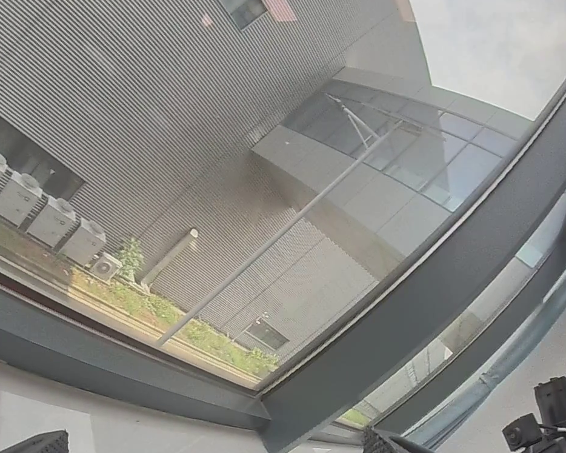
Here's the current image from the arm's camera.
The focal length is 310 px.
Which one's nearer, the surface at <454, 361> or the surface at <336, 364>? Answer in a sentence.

Weighing the surface at <454, 361> against the surface at <336, 364> for camera distance, the nearer is the surface at <336, 364>.

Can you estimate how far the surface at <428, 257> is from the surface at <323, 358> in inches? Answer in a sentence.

Between the surface at <323, 358> and the surface at <428, 257>, the distance is 14.9 inches.

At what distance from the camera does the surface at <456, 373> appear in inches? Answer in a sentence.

The camera sees the surface at <456, 373> at a depth of 71.9 inches.

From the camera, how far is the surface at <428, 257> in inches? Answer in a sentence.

Along the camera's viewing axis, the surface at <428, 257> is 32.3 inches out.

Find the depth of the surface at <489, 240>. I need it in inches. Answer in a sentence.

The surface at <489, 240> lies at roughly 30.6 inches from the camera.

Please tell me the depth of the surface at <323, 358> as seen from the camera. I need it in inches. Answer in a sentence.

The surface at <323, 358> appears at a camera distance of 30.6 inches.

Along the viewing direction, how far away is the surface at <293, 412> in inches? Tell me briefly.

The depth of the surface at <293, 412> is 28.4 inches.

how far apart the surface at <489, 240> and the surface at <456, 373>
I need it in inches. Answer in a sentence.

The 3D distance between the surface at <489, 240> and the surface at <456, 373> comes to 58.8 inches.

